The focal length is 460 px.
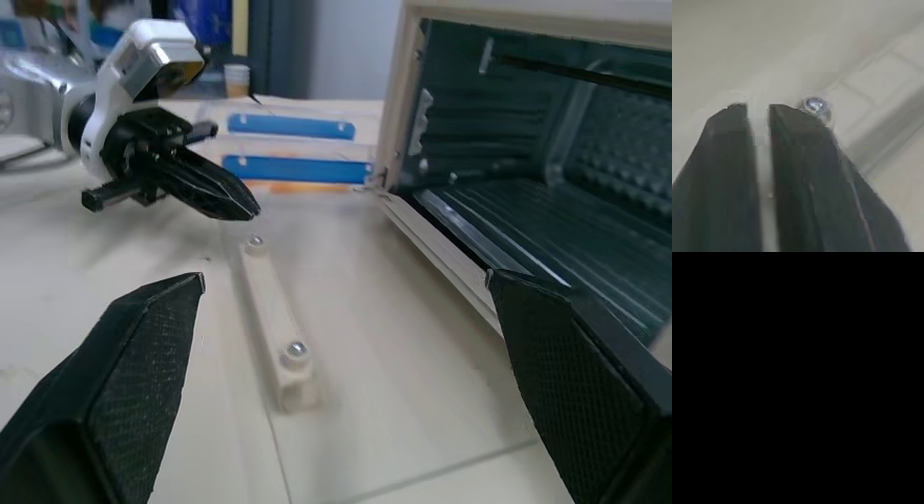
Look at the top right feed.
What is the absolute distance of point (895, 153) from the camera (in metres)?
0.14

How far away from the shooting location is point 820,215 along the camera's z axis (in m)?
0.07

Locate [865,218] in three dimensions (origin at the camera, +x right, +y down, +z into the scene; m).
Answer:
(0.009, 0.013, 0.068)

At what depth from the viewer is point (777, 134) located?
0.08 meters

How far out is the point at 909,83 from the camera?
14.6cm

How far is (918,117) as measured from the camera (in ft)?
0.48

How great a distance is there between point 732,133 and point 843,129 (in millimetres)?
59

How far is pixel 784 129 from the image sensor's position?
0.269 feet

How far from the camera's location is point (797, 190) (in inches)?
2.75

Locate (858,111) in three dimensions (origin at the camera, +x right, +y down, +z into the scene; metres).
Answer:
(0.017, -0.004, 0.135)

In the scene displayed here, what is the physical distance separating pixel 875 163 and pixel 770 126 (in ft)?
0.18

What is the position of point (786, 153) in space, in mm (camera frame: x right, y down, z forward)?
(-2, 4, 77)

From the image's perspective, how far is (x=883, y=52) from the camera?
6.13 inches

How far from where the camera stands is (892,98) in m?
0.14
